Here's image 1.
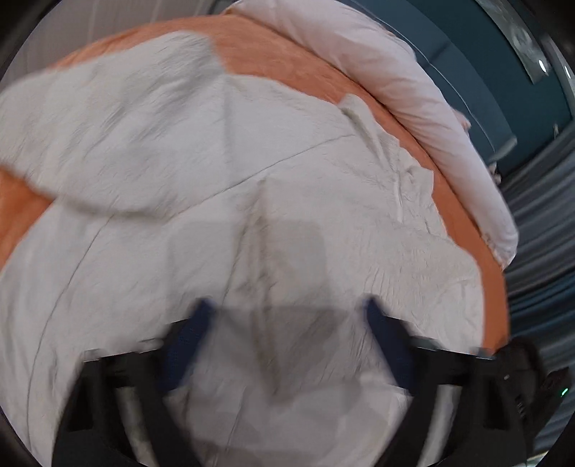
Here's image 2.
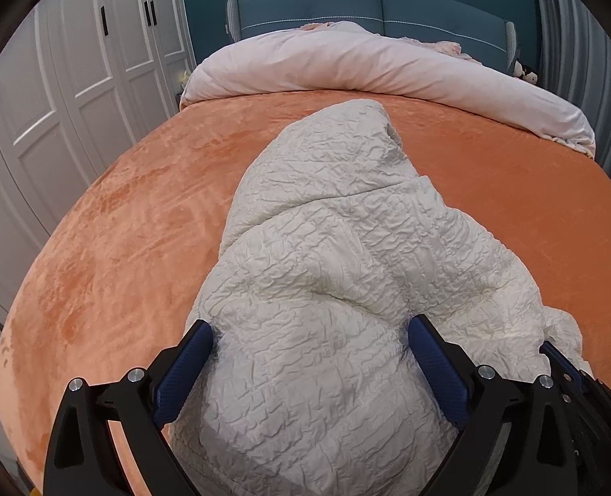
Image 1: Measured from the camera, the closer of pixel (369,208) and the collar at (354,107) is pixel (369,208).
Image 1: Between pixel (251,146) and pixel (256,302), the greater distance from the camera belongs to pixel (251,146).
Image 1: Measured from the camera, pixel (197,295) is 10 centimetres away.
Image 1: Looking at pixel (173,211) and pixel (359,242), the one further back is pixel (359,242).
